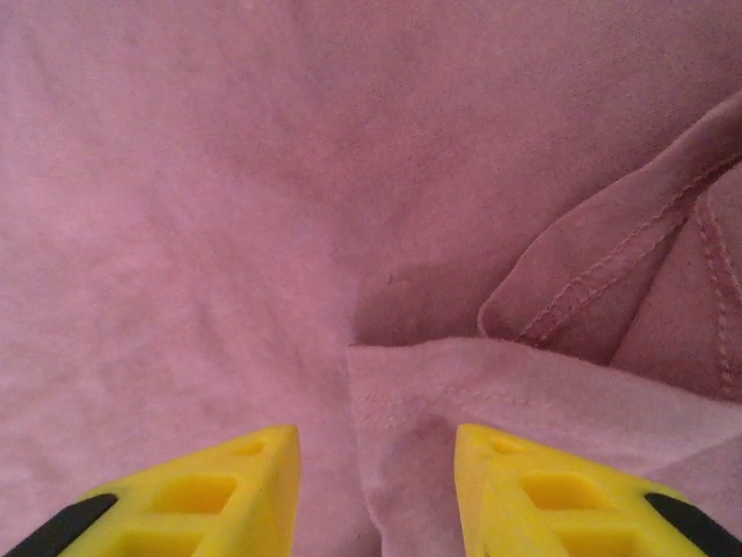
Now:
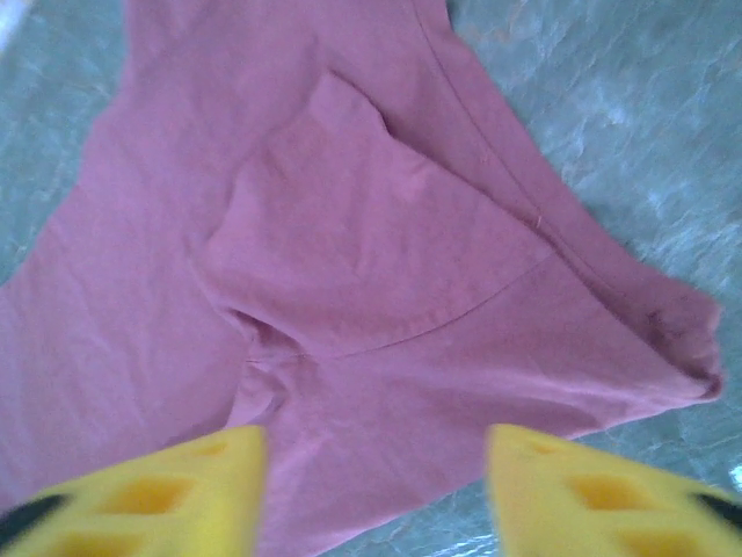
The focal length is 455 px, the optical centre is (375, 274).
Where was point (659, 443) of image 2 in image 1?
out of view
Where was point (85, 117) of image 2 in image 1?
out of view
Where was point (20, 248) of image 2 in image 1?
out of view
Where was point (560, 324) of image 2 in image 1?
out of view
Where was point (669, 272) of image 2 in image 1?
out of view
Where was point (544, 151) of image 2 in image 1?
out of view
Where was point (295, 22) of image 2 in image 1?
out of view
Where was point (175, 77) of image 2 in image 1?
out of view
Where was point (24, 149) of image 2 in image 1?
out of view
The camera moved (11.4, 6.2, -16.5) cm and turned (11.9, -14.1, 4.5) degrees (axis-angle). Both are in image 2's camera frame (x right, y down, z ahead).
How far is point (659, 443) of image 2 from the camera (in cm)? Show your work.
Match in image 1: out of view, so can't triangulate
Depth: about 19.8 cm
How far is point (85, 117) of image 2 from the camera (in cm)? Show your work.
Match in image 1: out of view, so can't triangulate
Depth: about 34.2 cm
